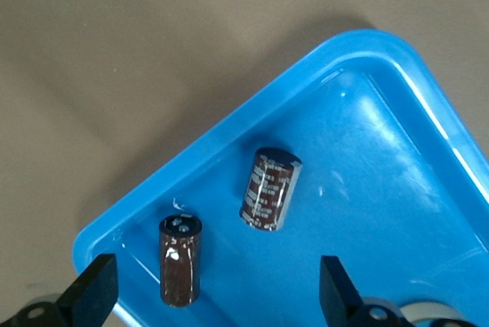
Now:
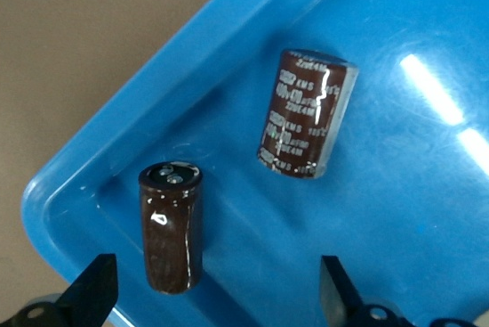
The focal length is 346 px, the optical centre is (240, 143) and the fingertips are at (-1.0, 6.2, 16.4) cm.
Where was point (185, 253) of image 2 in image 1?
[190, 279]
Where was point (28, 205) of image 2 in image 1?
[78, 247]
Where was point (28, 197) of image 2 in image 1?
[79, 241]
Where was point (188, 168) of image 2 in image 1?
[192, 220]
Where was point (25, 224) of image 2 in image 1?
[73, 260]
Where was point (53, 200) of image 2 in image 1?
[97, 243]
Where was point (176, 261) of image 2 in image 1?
[183, 284]
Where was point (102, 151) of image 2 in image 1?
[139, 209]
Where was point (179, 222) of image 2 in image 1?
[186, 257]
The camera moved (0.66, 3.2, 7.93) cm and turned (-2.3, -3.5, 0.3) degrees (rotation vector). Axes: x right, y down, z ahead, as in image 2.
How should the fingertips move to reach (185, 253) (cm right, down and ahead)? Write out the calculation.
Match in image 1: (190, 279)
Lens distortion: small
With the camera's turn undone = (190, 279) rotated by (2.3, 3.5, -0.3) degrees = (213, 263)
Shift in x = 213 - 185 = 28 px
Pixels from centre = 213 - 240 = -27 px
Depth = (focal length * move right - pixels from centre * move ahead) / shift = (346 * 0.66 - (-27) * 7.93) / 28 = (228.36 - (-214.11)) / 28 = 442.47 / 28 = 15.8 cm
Right of the camera = (x - centre x) * depth / focal length = (185 - 240) * 15.8 / 346 = -2.5 cm
Down from the camera = (y - centre y) * depth / focal length = (253 - 143) * 15.8 / 346 = 5.0 cm
From the fingertips = (right, down, depth) - fingertips = (-2.5, 5.0, 15.8) - (-1.0, 6.2, 16.4) = (-1.5, -1.2, -0.6) cm
Between the fingers? maybe
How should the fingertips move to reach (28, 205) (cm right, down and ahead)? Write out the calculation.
Match in image 1: (78, 247)
Lens distortion: small
With the camera's turn undone = (78, 247) rotated by (2.3, 3.5, -0.3) degrees = (105, 230)
Shift in x = 105 - 28 = 77 px
Pixels from centre = 105 - 240 = -135 px
Depth = (focal length * move right - pixels from centre * move ahead) / shift = (346 * 0.66 - (-135) * 7.93) / 77 = (228.36 - (-1070.55)) / 77 = 1298.91 / 77 = 16.9 cm
Right of the camera = (x - centre x) * depth / focal length = (28 - 240) * 16.9 / 346 = -10.4 cm
Down from the camera = (y - centre y) * depth / focal length = (205 - 143) * 16.9 / 346 = 3.0 cm
From the fingertips = (right, down, depth) - fingertips = (-10.4, 3.0, 16.9) - (-1.0, 6.2, 16.4) = (-9.4, -3.2, 0.5) cm
Between the fingers? no
